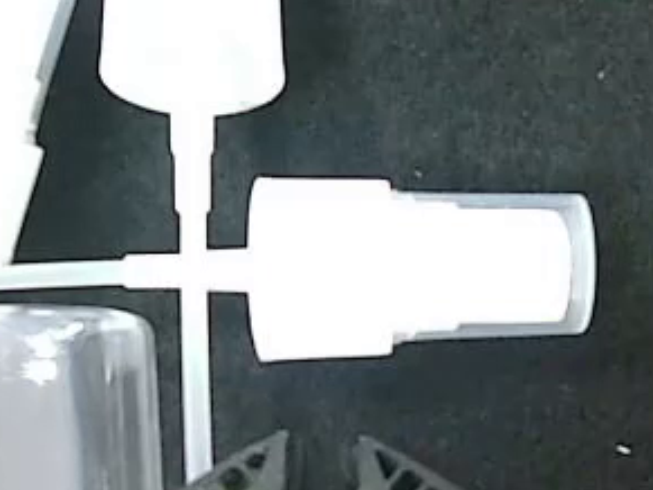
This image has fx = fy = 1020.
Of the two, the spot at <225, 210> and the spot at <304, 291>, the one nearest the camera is the spot at <304, 291>.
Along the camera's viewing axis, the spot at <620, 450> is 0.15 m out.
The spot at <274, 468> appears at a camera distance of 0.13 m.
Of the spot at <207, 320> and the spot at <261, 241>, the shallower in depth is the spot at <261, 241>.
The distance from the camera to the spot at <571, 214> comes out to 0.15 m.
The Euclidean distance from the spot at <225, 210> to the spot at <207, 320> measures 0.02 m.
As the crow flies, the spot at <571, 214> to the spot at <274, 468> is 0.06 m.
